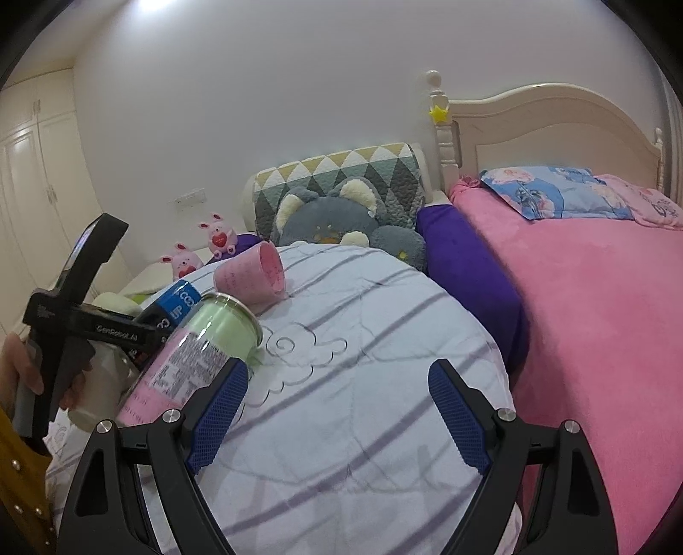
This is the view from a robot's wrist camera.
Work out how far pixel 237,160 is from the camera's viewpoint.
~107.3 cm
For this photo, is pixel 331,96 or pixel 325,361 closer to the camera?
pixel 325,361
how far pixel 453,167 from pixel 331,96
~58.3 cm
Given pixel 413,426 and pixel 453,167, return the one farther from the camera.
pixel 453,167
Identify the one closer to the camera: pixel 202,374 or pixel 216,202.
pixel 202,374
